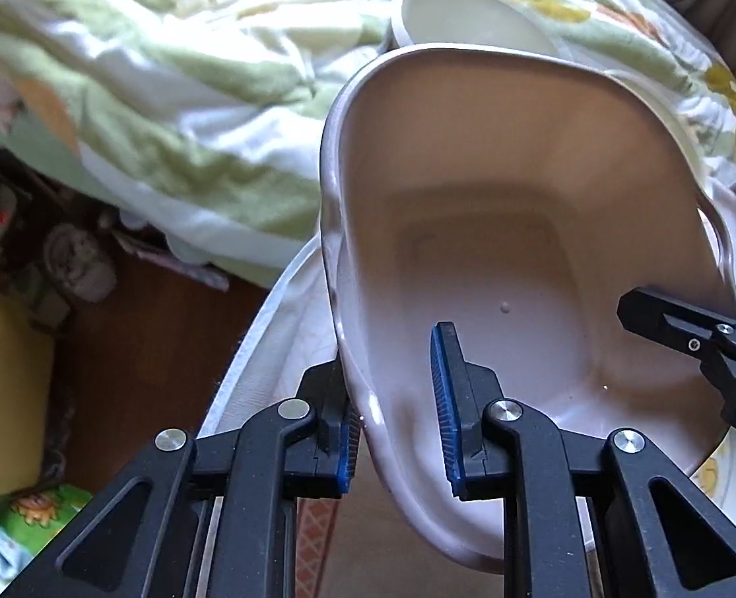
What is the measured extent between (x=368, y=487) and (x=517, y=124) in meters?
0.164

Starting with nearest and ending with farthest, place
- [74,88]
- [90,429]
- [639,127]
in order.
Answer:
[639,127]
[74,88]
[90,429]

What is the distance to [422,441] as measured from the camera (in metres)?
0.139

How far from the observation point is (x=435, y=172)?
0.149 metres

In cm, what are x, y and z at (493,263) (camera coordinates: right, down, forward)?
(5.1, -1.4, 16.0)

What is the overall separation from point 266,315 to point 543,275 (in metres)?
0.115

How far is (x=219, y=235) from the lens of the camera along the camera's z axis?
0.433m

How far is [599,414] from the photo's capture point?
0.149 meters

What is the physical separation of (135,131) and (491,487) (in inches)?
17.66

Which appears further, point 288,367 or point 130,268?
point 130,268

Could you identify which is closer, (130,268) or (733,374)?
(733,374)

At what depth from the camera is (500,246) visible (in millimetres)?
163

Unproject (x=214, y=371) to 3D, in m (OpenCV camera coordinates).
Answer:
(-0.329, 0.165, 0.826)

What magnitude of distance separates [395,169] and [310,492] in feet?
0.361

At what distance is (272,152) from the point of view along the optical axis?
409 mm

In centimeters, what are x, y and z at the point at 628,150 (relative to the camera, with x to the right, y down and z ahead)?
(10.9, -5.9, 13.7)

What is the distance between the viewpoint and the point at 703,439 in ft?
0.355

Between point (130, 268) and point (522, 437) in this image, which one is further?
point (130, 268)

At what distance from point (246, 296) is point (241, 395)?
76.6 cm

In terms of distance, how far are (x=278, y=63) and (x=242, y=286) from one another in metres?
0.565

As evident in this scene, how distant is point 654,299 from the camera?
5.23 inches

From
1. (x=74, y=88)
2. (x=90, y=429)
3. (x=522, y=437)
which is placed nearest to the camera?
(x=522, y=437)

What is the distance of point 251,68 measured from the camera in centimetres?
38.1
